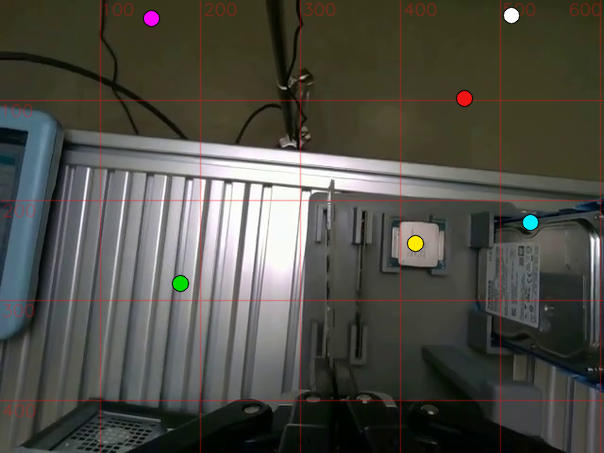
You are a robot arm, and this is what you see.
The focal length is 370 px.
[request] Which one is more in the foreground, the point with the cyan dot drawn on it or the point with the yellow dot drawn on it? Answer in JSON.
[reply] {"estimate": "point with the cyan dot drawn on it"}
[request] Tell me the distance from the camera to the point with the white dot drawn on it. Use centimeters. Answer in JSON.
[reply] {"estimate_cm": 128.8}
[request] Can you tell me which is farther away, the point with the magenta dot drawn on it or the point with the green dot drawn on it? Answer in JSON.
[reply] {"estimate": "point with the magenta dot drawn on it"}
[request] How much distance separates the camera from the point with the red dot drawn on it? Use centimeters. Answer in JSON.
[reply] {"estimate_cm": 125.4}
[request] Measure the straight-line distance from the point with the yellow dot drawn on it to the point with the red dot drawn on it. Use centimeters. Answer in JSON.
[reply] {"estimate_cm": 111.0}
